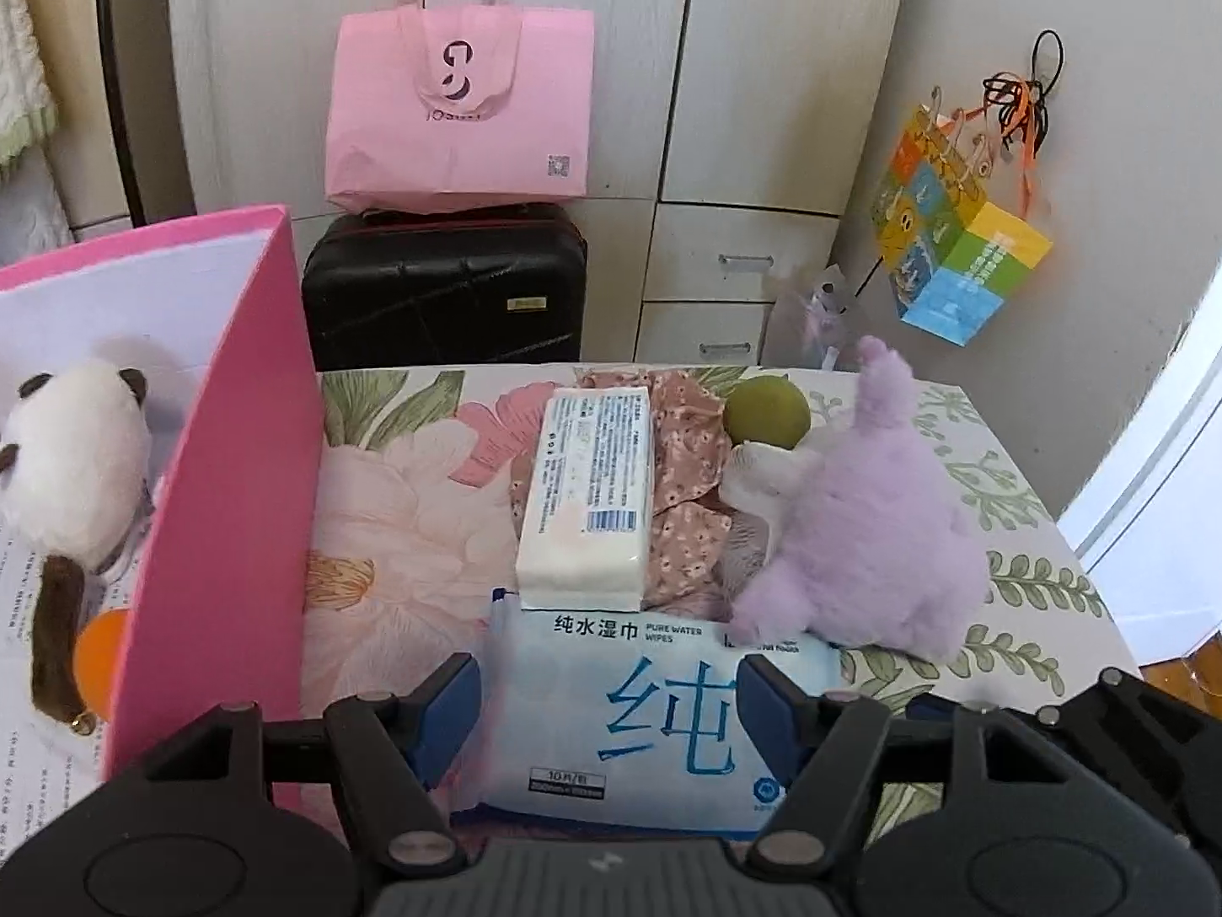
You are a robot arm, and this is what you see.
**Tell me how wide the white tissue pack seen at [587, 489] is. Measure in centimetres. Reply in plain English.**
The white tissue pack seen at [587, 489]: about 4.2 cm.

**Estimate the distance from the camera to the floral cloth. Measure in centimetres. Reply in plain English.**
23.4 cm.

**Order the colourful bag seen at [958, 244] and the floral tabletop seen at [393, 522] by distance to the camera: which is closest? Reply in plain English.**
The floral tabletop, by the look of it.

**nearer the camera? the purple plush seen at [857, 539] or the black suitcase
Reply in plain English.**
The nearer one is the purple plush.

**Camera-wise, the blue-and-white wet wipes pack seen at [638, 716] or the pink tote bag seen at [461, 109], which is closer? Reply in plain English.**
The blue-and-white wet wipes pack is nearer the lens.

